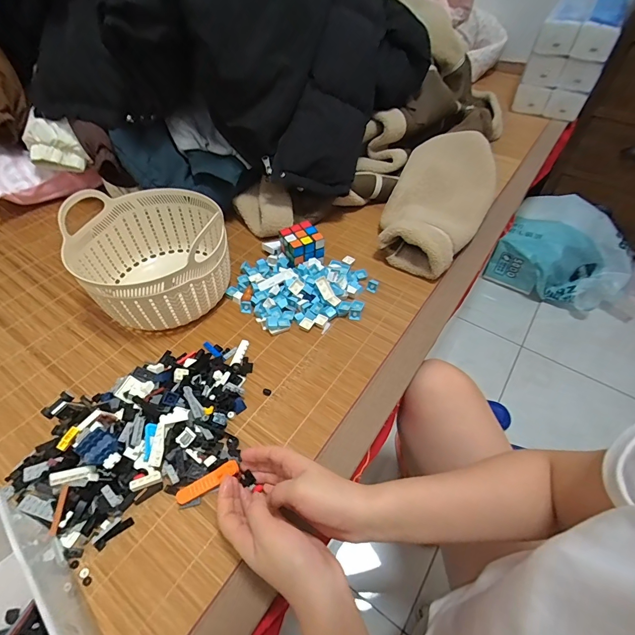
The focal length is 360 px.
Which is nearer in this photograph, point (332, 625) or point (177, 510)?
point (332, 625)

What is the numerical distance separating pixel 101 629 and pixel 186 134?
69.4 cm

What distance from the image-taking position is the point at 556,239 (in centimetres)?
122.0

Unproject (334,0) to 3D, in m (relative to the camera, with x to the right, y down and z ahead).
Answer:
(0.032, -0.605, 0.693)

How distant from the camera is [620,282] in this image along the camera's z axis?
127.2 cm

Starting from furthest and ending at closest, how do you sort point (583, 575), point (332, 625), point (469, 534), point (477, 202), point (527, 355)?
point (527, 355) → point (477, 202) → point (469, 534) → point (332, 625) → point (583, 575)

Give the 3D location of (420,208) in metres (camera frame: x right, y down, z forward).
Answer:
(0.204, -0.214, 0.718)

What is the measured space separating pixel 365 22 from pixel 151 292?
659 mm

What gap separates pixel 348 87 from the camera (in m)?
0.75

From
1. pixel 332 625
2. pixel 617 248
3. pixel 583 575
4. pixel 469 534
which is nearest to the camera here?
pixel 583 575

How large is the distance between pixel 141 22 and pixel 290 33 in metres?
0.26

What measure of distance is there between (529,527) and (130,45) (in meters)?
0.78

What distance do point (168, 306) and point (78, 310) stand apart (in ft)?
0.66

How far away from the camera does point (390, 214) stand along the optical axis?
27.99 inches

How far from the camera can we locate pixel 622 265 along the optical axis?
1.29m

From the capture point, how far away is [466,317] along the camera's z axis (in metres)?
1.19

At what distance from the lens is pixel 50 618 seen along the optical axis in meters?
0.26

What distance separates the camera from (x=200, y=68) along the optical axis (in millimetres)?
558

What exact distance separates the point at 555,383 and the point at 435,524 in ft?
3.07

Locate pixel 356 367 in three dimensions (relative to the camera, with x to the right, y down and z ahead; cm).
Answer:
(5.7, 7.3, 52.8)

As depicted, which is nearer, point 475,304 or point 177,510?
point 177,510

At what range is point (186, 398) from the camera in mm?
471

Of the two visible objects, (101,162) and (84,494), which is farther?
(101,162)
